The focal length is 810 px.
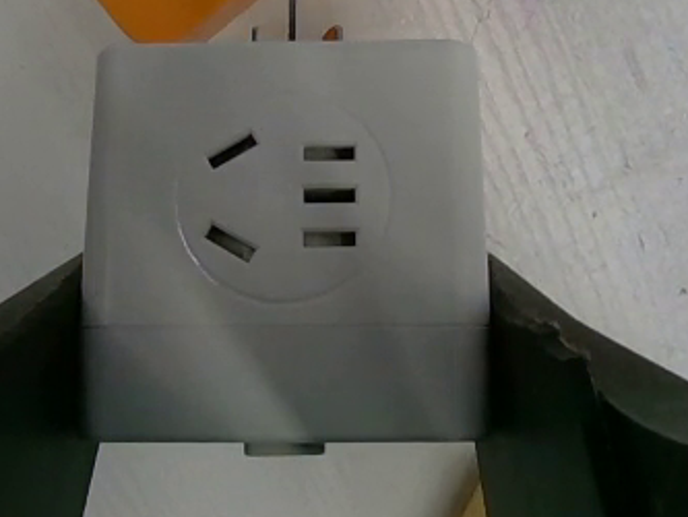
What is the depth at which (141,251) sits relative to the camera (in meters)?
0.12

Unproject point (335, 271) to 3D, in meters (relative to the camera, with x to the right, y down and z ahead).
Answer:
(-0.001, 0.002, 0.115)

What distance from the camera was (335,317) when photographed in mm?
114

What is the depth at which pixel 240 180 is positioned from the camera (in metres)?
0.12

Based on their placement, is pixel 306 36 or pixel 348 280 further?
pixel 306 36

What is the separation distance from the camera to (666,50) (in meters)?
0.21

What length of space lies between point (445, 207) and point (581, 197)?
11.5cm

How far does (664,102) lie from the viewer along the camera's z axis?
0.700 feet

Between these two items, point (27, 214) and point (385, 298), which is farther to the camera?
point (27, 214)

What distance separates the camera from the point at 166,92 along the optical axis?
0.391ft

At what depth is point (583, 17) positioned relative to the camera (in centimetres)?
20.8

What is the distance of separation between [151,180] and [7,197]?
0.401ft

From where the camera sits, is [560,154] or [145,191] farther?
[560,154]

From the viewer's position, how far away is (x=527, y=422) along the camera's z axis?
0.342ft

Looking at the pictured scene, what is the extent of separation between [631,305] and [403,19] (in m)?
0.10

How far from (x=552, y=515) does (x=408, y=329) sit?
0.100ft

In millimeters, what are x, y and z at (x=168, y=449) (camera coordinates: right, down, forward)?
(-50, 54, 236)

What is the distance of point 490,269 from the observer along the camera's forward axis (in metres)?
0.13

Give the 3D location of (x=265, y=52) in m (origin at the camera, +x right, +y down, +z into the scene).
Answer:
(-0.012, -0.031, 0.120)

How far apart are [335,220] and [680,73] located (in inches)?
5.46

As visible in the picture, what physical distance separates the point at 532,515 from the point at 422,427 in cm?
1.8
